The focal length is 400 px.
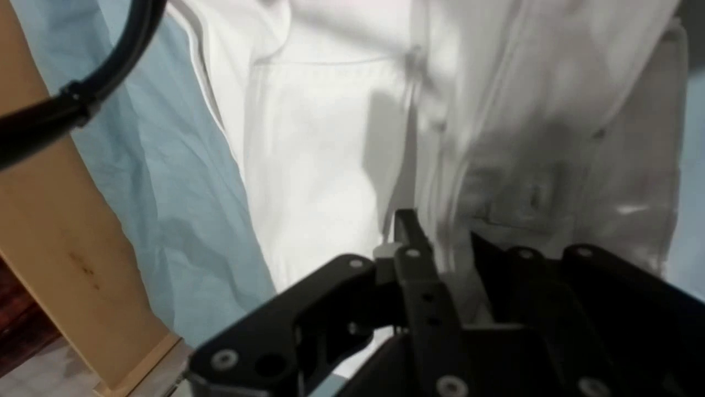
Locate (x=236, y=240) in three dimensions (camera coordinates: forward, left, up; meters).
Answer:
(0.523, 0.153, -0.053)

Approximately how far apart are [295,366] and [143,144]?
1.565 ft

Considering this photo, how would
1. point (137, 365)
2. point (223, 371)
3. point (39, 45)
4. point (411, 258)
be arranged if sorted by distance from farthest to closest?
1. point (137, 365)
2. point (39, 45)
3. point (411, 258)
4. point (223, 371)

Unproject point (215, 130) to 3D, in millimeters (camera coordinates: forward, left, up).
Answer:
(406, 140, 69)

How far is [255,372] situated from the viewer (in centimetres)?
8.4

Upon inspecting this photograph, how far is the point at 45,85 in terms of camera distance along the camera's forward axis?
0.454 metres

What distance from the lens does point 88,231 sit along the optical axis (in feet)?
2.011

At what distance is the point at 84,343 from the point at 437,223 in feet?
2.593

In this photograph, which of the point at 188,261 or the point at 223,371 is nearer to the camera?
the point at 223,371

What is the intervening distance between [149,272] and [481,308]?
713 millimetres

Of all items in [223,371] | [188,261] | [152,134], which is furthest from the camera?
[188,261]

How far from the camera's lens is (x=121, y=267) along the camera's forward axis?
2.318 feet

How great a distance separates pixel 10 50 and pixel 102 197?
0.246 meters

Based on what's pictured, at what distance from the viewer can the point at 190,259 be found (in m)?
0.616

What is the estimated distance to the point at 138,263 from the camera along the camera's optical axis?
0.684 m

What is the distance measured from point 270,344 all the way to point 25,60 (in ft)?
1.647

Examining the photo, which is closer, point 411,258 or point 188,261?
point 411,258

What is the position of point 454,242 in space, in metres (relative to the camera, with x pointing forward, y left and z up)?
(0.142, -0.035, -0.015)

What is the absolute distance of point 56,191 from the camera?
21.11 inches

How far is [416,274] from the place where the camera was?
113mm

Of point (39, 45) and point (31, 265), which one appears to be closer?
point (39, 45)

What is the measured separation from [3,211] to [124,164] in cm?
14.4

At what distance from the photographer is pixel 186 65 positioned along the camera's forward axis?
367 millimetres
